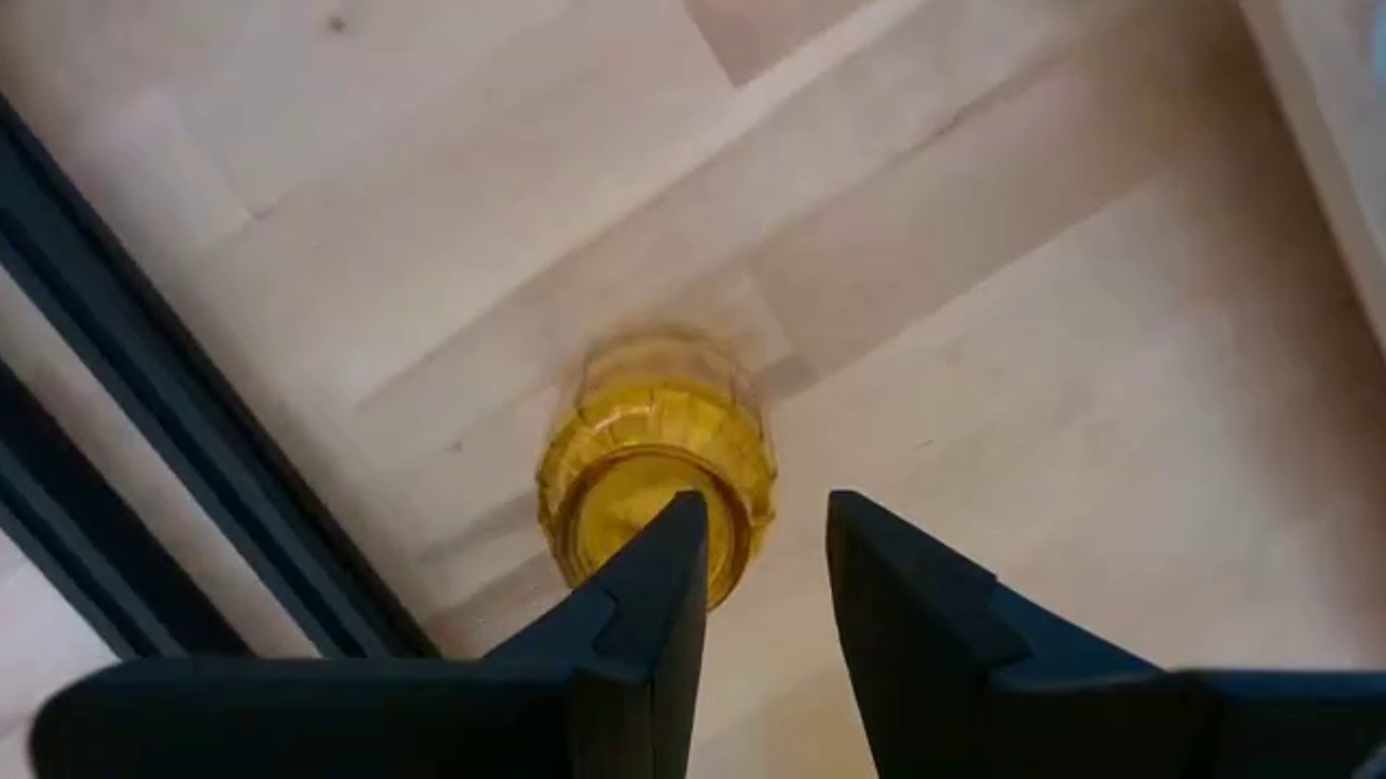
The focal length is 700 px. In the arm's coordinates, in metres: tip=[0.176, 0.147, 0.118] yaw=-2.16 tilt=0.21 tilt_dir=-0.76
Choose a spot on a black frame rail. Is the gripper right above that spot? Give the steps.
Black frame rail: pixel (66, 258)
Where the gripper would land: (717, 400)
Gap right in the picture: about -0.194 m
Gap up in the picture: about 0.046 m
Picture right, in the arm's axes = (cos(yaw), sin(yaw)) = (cos(-2.16), sin(-2.16)) = (-0.556, -0.831)
Picture up, in the arm's axes = (-sin(yaw), cos(yaw)) = (0.831, -0.556)
Move = gap right * picture right + gap up * picture up = -0.194 * (-0.556, -0.831) + 0.046 * (0.831, -0.556) = (0.146, 0.136) m
Target = tip + move = (0.176, 0.147) + (0.146, 0.136) = (0.322, 0.283) m
Length of the move = sqrt(0.146^2 + 0.136^2) = 0.200 m
Lined up (within 0.02 m)? 0.200 >= 0.02, so no
